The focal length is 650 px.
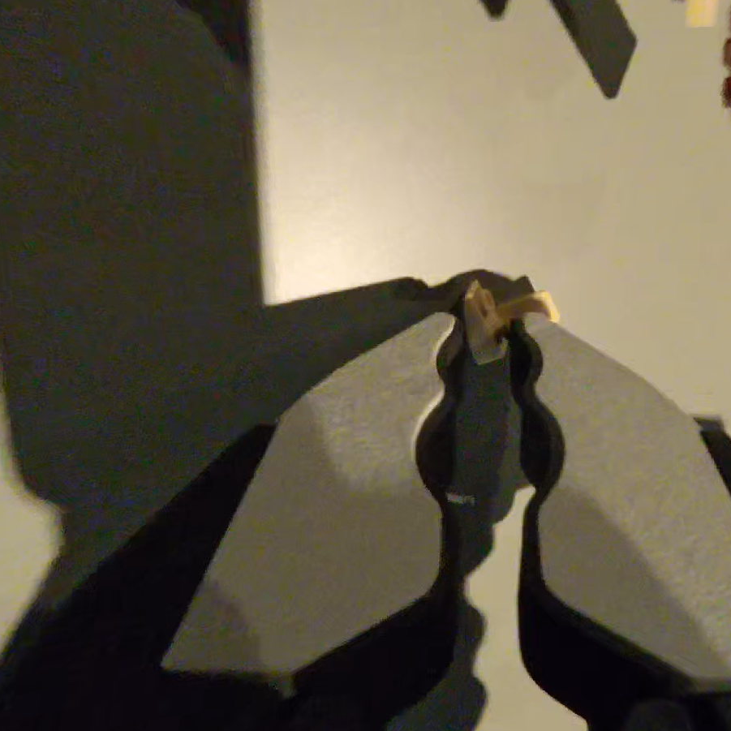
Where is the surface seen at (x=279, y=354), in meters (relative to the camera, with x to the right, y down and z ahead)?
(-0.016, -0.002, 0.144)

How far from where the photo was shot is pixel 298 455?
0.093 meters

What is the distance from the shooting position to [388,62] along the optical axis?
132mm

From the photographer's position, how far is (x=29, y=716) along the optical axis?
0.066 metres

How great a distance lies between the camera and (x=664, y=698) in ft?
0.191

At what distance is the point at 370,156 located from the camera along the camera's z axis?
136 millimetres

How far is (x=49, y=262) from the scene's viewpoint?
0.134 meters

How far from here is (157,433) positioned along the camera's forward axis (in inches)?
5.71

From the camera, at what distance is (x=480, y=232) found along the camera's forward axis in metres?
0.143

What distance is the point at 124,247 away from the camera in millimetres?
135

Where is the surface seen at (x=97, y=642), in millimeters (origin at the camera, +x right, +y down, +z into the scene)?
(-25, 28, 72)

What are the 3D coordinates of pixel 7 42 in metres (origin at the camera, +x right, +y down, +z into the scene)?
(-0.057, -0.054, 0.124)
